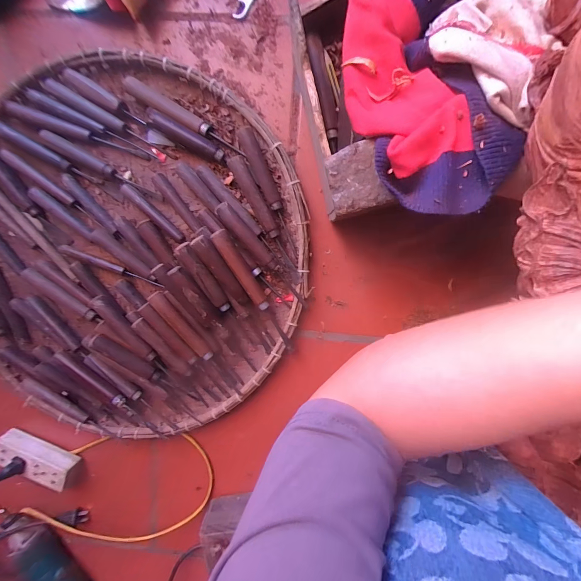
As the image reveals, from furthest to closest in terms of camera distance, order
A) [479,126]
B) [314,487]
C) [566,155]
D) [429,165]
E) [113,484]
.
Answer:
[113,484] > [429,165] > [479,126] > [566,155] > [314,487]

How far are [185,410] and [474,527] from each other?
0.412 m

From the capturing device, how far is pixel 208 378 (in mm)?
455

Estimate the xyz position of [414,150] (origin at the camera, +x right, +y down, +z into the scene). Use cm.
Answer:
(10.1, -11.3, 24.8)

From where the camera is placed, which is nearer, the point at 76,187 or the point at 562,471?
the point at 562,471

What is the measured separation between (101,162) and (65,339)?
0.250 m

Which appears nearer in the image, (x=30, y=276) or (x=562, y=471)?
(x=562, y=471)

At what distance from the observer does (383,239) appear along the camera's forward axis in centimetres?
42.0

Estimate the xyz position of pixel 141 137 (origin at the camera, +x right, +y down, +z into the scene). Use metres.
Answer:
(-0.198, -0.203, 0.407)

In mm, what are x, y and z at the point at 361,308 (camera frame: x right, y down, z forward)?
(101, 26, 438)

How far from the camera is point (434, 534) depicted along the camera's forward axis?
0.513ft

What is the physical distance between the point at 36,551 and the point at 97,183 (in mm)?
577

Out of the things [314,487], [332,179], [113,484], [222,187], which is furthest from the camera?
[113,484]

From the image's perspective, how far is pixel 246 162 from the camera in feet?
1.296

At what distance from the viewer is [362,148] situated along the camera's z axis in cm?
27.9

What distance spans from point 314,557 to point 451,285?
1.232ft

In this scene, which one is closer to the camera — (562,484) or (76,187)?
(562,484)

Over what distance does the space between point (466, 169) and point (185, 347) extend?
0.385 metres

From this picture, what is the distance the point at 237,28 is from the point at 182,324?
38.4cm

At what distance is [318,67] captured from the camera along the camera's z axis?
0.338m

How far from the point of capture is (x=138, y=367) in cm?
42.5

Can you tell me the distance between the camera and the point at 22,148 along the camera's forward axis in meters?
0.407

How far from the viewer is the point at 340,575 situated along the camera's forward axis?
129mm
